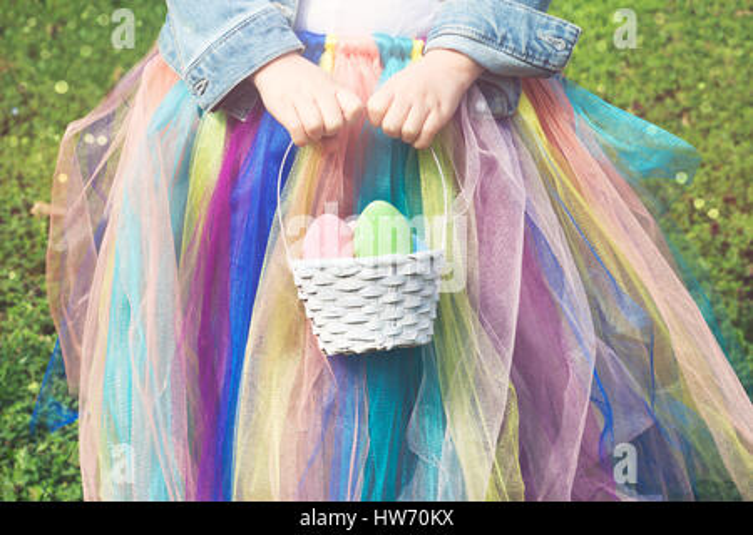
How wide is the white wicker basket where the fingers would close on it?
About 10.3 centimetres.
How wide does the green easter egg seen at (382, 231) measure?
About 4.2 centimetres.
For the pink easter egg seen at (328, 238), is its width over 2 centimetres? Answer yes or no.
Yes.
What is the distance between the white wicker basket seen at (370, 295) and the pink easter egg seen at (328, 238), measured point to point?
About 6.9 centimetres.
